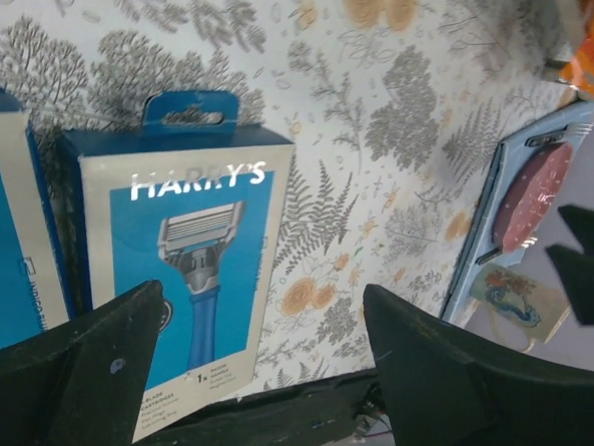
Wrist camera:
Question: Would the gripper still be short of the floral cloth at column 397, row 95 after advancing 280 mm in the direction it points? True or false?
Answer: false

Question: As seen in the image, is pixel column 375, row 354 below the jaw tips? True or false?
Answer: true

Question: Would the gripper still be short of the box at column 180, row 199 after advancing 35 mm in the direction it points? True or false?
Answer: true

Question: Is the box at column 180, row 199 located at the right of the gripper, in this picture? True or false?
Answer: false

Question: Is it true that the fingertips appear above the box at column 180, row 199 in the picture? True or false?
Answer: false

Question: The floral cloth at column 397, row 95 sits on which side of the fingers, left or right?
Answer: right

